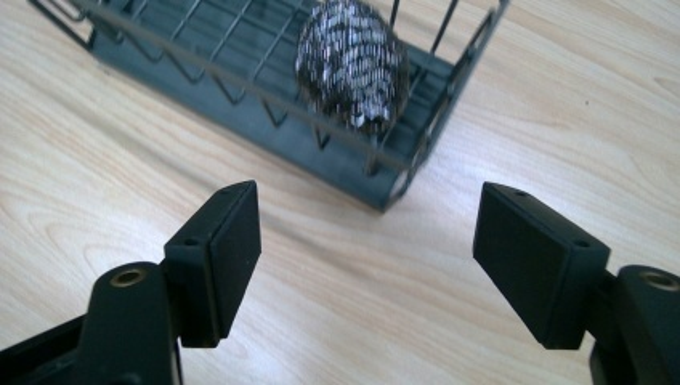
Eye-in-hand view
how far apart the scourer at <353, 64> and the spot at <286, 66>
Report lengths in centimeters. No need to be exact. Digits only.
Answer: 8
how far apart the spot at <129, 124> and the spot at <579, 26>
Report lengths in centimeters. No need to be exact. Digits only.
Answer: 33
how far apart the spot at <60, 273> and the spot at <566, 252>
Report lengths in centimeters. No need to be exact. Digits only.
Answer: 27
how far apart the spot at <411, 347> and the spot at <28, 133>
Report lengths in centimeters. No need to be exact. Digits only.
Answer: 29
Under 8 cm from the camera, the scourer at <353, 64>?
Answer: No
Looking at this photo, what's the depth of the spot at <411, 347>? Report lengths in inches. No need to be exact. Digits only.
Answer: 8
